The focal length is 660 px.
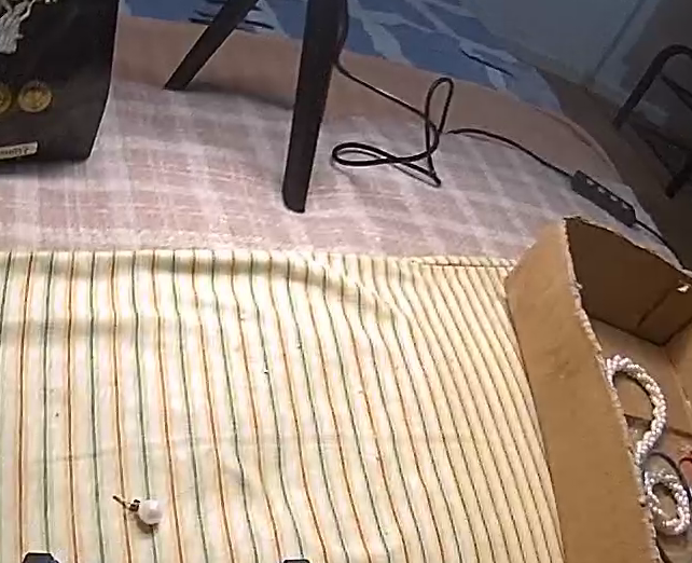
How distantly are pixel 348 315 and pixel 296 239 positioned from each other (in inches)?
2.18

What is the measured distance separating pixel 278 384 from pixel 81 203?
137mm

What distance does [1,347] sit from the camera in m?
0.235

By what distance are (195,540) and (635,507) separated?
0.181 m

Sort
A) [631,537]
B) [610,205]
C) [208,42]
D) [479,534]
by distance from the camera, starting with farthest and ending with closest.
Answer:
1. [610,205]
2. [208,42]
3. [479,534]
4. [631,537]

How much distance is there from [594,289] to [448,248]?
0.330ft

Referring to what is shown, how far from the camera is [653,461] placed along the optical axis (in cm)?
36.4

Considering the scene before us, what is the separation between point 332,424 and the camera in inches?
11.19

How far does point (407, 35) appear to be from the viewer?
2.419ft

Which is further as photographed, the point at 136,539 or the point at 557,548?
the point at 557,548

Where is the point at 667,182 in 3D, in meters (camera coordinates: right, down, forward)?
(1.025, -0.342, 1.909)

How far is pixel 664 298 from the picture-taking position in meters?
0.426

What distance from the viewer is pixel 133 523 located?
8.43 inches

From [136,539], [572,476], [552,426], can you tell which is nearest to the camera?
[136,539]

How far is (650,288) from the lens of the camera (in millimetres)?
422

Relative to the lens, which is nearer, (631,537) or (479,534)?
(631,537)

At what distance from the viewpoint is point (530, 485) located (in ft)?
1.020

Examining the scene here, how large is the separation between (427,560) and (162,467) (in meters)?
0.116

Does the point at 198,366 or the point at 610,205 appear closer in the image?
the point at 198,366

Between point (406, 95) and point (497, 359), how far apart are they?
0.281 metres

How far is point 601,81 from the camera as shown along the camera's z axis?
7.150ft

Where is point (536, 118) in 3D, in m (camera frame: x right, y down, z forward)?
(0.208, -0.176, 0.678)

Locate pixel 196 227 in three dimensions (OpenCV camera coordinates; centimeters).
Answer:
(-7.5, -2.8, 33.3)
